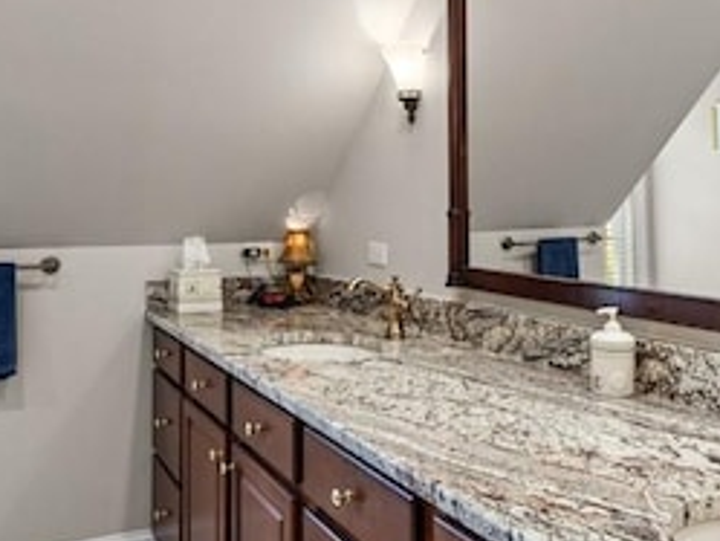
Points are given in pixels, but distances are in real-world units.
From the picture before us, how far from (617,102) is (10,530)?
244 cm

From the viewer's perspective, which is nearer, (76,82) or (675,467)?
(675,467)

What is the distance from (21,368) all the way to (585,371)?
1961 millimetres

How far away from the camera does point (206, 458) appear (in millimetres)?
2234

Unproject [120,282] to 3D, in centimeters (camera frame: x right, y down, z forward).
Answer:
(-88, 4, 295)

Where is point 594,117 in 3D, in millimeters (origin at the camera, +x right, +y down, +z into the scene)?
(547, -362, 1866)

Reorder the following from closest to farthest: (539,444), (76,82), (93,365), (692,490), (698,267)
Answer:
1. (692,490)
2. (539,444)
3. (698,267)
4. (76,82)
5. (93,365)

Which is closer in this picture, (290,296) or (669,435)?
(669,435)

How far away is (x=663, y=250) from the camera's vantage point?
1.64 m

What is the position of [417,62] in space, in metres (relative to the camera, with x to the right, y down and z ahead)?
(0.18, -0.64, 2.43)

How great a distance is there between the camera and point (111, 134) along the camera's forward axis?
258 cm

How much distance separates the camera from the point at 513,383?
176 cm

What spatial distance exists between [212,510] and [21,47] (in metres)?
1.40

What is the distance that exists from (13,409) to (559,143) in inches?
81.2

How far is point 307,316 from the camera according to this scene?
9.12ft

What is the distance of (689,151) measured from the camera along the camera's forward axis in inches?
62.8

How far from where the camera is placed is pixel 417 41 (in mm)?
2453

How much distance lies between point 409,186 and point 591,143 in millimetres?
769

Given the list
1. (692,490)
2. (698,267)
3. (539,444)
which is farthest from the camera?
(698,267)

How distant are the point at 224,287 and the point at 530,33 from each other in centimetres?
158

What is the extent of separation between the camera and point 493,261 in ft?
7.02

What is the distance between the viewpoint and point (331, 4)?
243 centimetres

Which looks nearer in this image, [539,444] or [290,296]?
[539,444]
